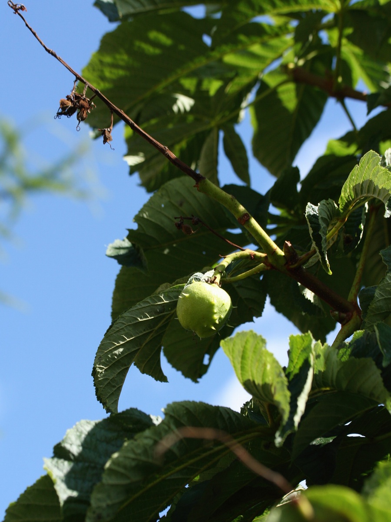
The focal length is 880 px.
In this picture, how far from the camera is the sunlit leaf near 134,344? The camera is 632 mm from the sunlit leaf near 134,344.
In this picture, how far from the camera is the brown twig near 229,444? The camera is 540 mm from the brown twig near 229,444.
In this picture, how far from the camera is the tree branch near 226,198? The camera is 572 mm from the tree branch near 226,198.
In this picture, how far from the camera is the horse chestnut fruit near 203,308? The camera is 556 mm from the horse chestnut fruit near 203,308.
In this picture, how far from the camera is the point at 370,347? The camera is 525 mm from the point at 370,347.
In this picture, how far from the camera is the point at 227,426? The camera is 539 mm from the point at 227,426.
